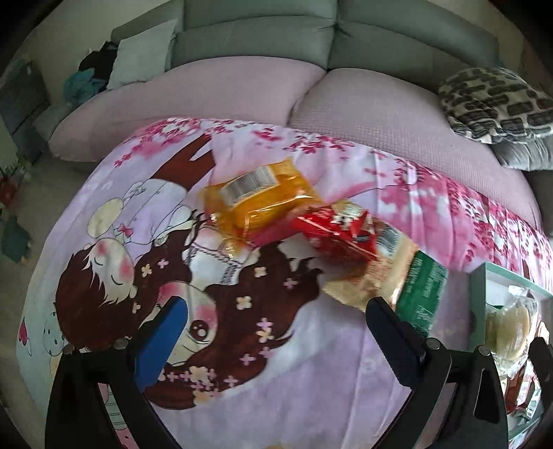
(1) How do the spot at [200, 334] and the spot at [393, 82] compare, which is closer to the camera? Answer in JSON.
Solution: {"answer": "spot at [200, 334]"}
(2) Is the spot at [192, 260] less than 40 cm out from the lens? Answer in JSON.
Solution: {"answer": true}
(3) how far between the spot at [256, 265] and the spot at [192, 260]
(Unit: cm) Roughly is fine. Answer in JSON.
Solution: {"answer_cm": 6}
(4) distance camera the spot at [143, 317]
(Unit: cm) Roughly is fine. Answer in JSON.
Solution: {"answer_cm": 16}
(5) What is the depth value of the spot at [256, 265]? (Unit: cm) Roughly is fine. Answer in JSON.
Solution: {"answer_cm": 19}
